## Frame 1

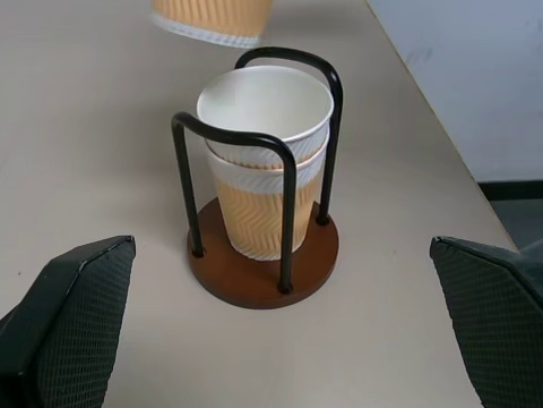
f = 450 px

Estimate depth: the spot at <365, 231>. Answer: 32.4 cm
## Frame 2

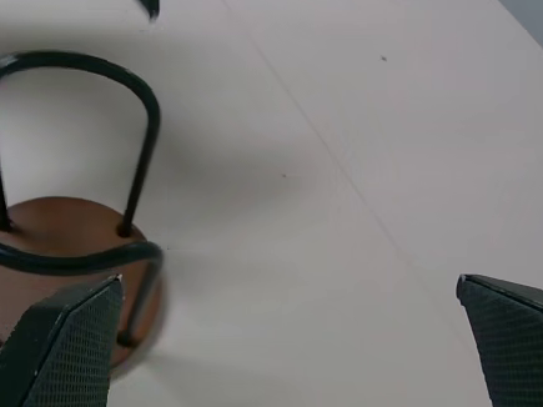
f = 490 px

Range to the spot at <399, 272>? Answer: 33.8 cm
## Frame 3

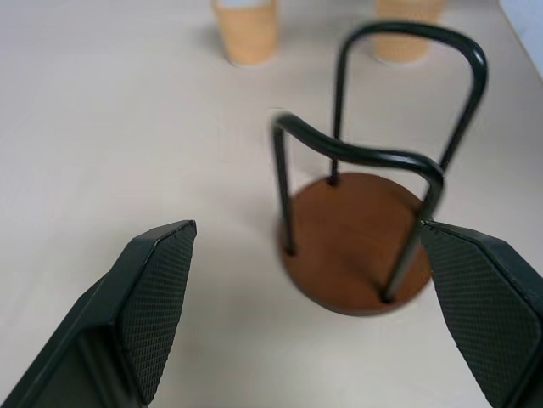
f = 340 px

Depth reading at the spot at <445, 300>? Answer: 9.0 cm
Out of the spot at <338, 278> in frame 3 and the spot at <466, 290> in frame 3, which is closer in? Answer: the spot at <466, 290> in frame 3
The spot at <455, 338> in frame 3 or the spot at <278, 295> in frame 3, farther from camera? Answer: the spot at <278, 295> in frame 3
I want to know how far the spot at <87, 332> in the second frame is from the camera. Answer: 8.0 cm
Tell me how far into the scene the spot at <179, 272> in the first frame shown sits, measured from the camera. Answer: 29.4 cm
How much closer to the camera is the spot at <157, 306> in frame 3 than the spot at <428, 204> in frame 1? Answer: 26.8 cm
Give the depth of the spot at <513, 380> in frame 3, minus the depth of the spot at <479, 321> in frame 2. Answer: -3.4 cm
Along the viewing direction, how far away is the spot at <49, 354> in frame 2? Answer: 6.5 cm
